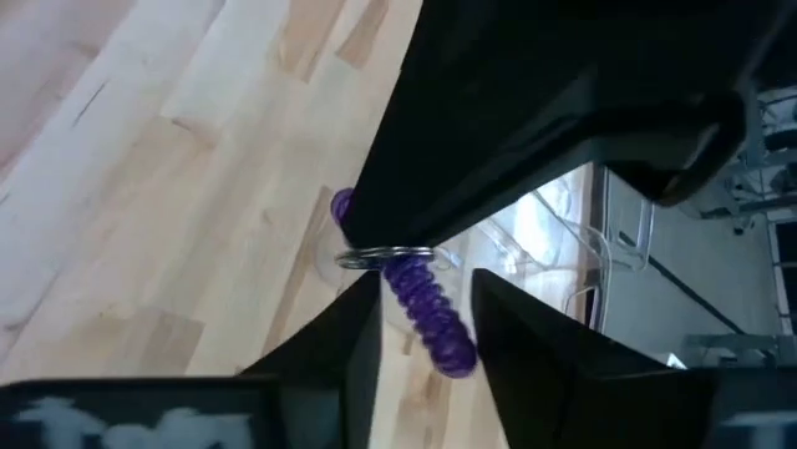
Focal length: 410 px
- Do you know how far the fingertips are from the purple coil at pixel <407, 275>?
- 23 millimetres.
